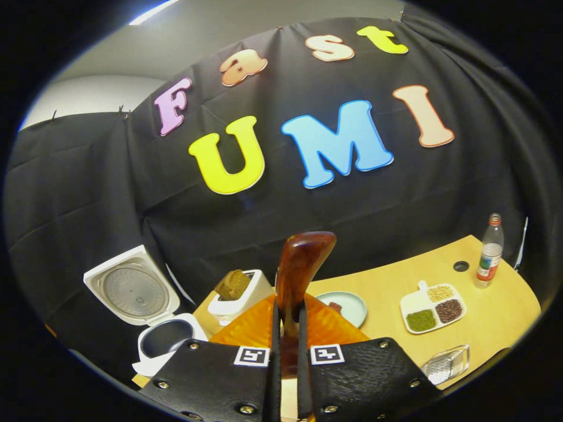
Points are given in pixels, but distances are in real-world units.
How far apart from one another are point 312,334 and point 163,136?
1100 mm

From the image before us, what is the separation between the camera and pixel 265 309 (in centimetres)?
11.0

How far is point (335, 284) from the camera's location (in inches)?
24.33

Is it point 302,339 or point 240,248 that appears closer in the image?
point 302,339

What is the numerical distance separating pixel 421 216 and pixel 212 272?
39.58 inches

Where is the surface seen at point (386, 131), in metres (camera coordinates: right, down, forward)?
(0.385, -0.336, 0.583)

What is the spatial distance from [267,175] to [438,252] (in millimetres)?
730

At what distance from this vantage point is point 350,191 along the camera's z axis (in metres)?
0.67

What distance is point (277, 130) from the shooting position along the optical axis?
69.0cm

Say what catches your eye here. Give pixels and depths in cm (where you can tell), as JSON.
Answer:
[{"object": "small wire basket", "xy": [447, 364]}, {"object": "pale plate", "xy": [344, 306], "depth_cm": 47.5}, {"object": "white divided tray", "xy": [432, 307], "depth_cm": 31.1}, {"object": "wooden spoon", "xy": [299, 276], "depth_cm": 9.7}, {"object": "bottle", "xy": [489, 249]}, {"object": "chopstick holder", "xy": [239, 294], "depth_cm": 45.5}]

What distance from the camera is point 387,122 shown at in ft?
1.88

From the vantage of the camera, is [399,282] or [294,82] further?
[294,82]

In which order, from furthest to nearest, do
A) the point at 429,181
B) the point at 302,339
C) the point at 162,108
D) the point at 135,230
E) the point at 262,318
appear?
the point at 135,230 → the point at 162,108 → the point at 429,181 → the point at 262,318 → the point at 302,339

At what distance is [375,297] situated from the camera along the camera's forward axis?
46.8 centimetres

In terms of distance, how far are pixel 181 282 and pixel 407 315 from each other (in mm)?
1186

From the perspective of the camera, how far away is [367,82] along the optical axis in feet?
1.80

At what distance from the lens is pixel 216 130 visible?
2.435 ft

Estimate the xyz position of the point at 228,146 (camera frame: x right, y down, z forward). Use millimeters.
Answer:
(-222, -305, 745)
